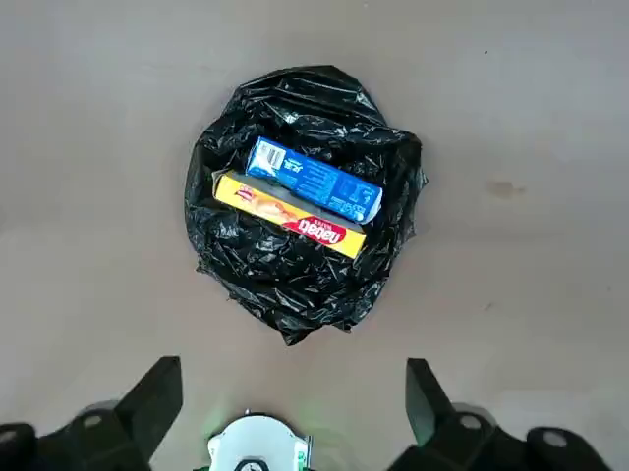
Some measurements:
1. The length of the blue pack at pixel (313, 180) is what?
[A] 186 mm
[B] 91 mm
[A]
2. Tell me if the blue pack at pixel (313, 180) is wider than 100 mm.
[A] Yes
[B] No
[B]
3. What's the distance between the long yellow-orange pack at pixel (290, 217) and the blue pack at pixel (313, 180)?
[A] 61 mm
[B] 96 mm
[A]
